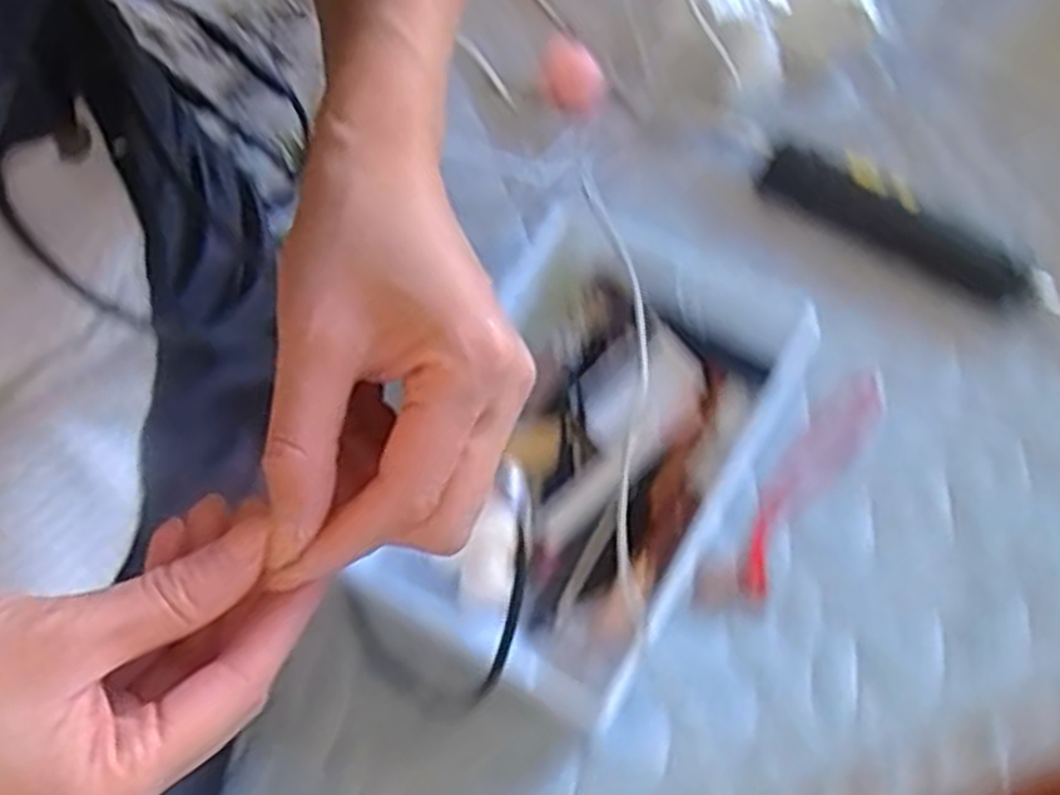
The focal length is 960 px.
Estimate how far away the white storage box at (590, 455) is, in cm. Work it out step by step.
Edge pixels: (690, 245), (440, 712)
Physical size: about 26.5 cm
Apparent size = sqrt((690 - 440)^2 + (712 - 245)^2) = 530 px
Depth = focal length * physical size / apparent size = 960 * 26.5 / 530 = 48.0 cm
